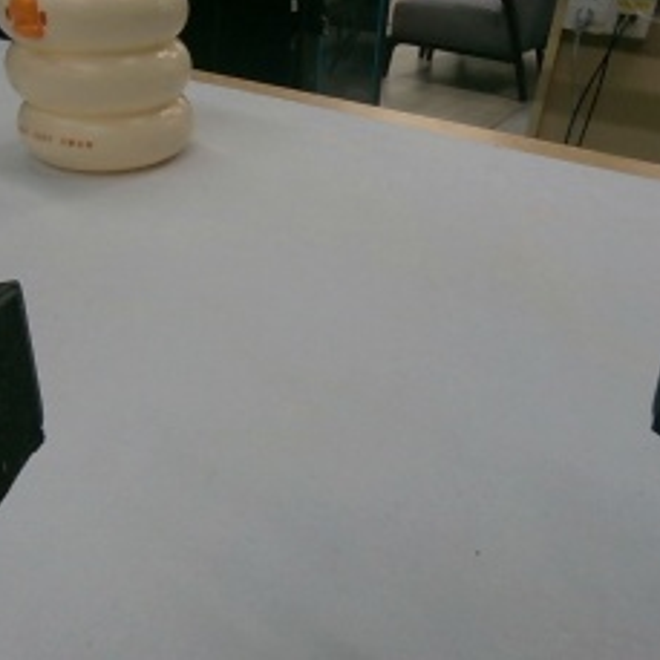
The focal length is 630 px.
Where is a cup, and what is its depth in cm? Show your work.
Pixel: (96, 67)
Endpoints: (7, 70), (191, 70)
Apparent size = 191 − 7 = 184 px
True size ≈ 9.9 cm
Depth = focal length × true size / apparent size = 630 × 9.9 / 184 = 33.9 cm
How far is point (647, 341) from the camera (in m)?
0.24
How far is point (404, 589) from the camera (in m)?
0.15
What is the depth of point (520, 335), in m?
0.24
